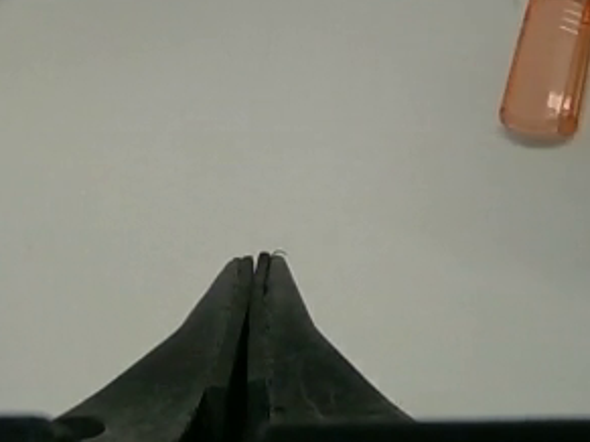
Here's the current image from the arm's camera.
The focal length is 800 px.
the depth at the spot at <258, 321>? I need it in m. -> 0.11
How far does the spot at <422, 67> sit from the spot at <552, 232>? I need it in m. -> 0.08
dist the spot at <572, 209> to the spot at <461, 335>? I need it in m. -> 0.06
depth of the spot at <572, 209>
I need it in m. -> 0.28
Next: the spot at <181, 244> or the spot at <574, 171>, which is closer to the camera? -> spot at <574, 171>
